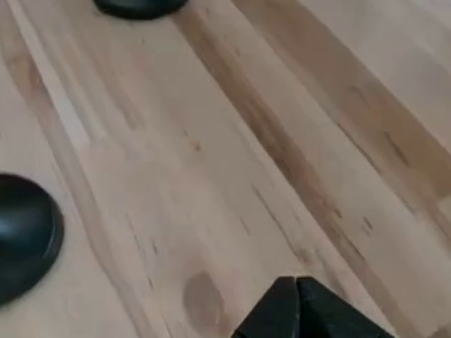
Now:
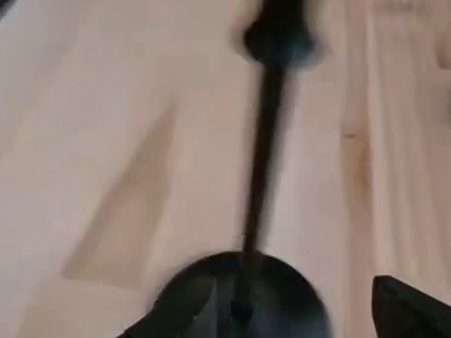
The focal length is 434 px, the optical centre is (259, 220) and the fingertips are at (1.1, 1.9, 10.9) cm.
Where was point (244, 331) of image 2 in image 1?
out of view
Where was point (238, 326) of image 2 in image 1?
out of view
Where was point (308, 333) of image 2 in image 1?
[28, 210]
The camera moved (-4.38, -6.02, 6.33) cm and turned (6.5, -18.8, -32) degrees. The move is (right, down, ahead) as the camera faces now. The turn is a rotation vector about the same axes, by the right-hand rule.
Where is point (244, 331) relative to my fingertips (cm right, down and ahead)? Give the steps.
Same point in image 1: out of view, so can't triangulate
Depth ~ 14.6 cm
Right of the camera = (x - centre x) * depth / focal length = (244 - 259) * 14.6 / 434 = -0.5 cm
Down from the camera = (y - centre y) * depth / focal length = (331 - 220) * 14.6 / 434 = 3.7 cm
Offset = (right, down, depth) - fingertips = (-0.5, 3.7, 14.6) - (1.1, 1.9, 10.9) = (-1.6, 1.8, 3.7) cm
Between the fingers? no
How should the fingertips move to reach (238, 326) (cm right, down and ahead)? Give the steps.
Same point in image 1: out of view, so can't triangulate
Depth ~ 14.6 cm
Right of the camera = (x - centre x) * depth / focal length = (238 - 259) * 14.6 / 434 = -0.7 cm
Down from the camera = (y - centre y) * depth / focal length = (326 - 220) * 14.6 / 434 = 3.6 cm
Offset = (right, down, depth) - fingertips = (-0.7, 3.6, 14.6) - (1.1, 1.9, 10.9) = (-1.8, 1.7, 3.7) cm
Between the fingers? no
